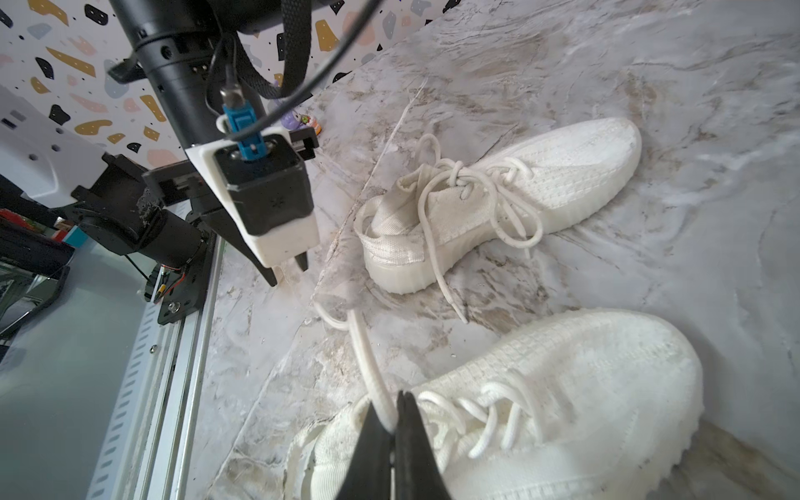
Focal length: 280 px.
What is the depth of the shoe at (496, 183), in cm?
23.4
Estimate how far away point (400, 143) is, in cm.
36.7
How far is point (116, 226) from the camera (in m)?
0.32
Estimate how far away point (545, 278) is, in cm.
21.9
